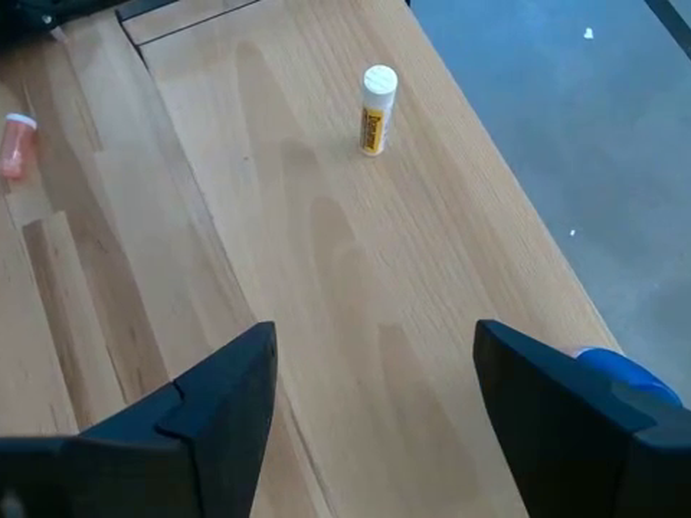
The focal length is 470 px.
the white bottle above/below tool axis (wrist cam): 5.6cm up
the white bottle forward distance from tips along the tool axis: 17.0cm
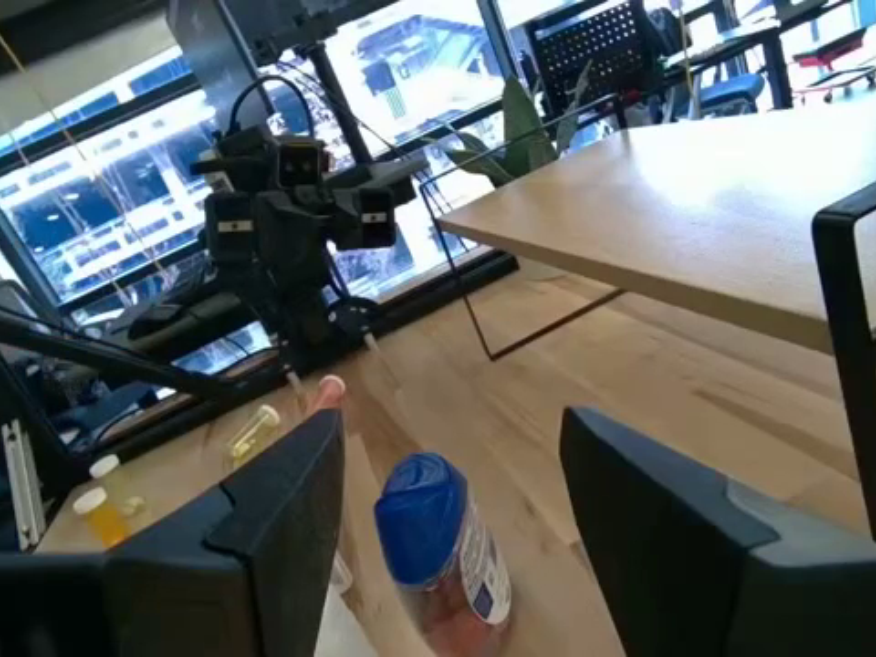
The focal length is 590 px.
the bottle seen at <444, 559> above/below tool axis (wrist cam): 12.7cm down
the bottle seen at <444, 559> forward distance from tips along the tool axis: 10.9cm
